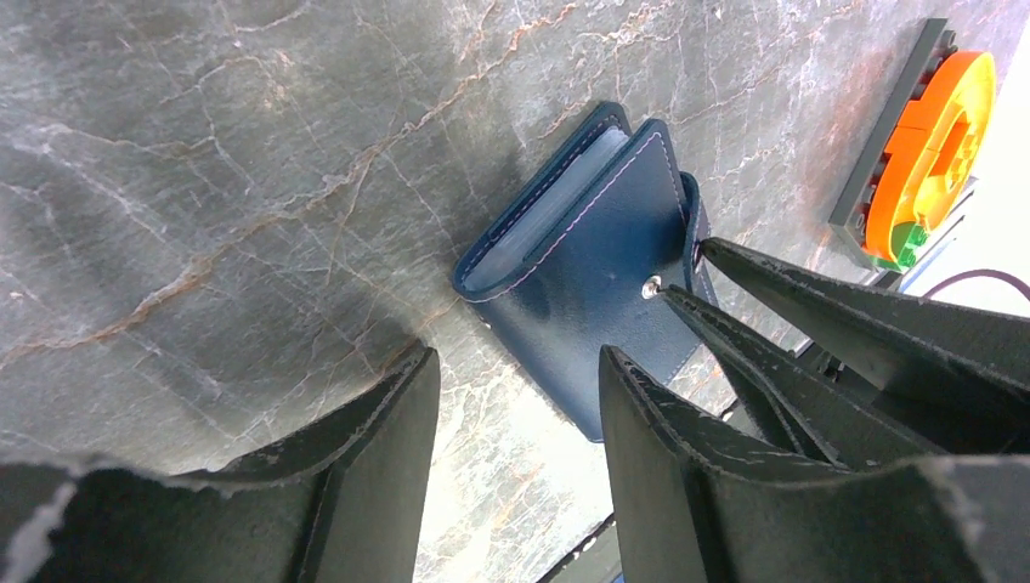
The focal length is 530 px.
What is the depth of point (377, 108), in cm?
11.5
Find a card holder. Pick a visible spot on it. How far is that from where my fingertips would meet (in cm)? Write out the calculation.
Where the fingertips would meet: pixel (516, 359), depth ≈ 14.9 cm
Card holder: pixel (562, 306), depth ≈ 15.0 cm
Forward = object depth - fingertip depth = 15.0 - 14.9 = 0.1 cm
Right of the fingertips ≈ 1.3 cm
Down from the fingertips ≈ -1.5 cm
Straight-line distance = √(forward² + right² + down²) = √(0.1² + 1.3² + (-1.5)²) = 2.0 cm
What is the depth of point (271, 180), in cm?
10.7
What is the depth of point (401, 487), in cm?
10.2
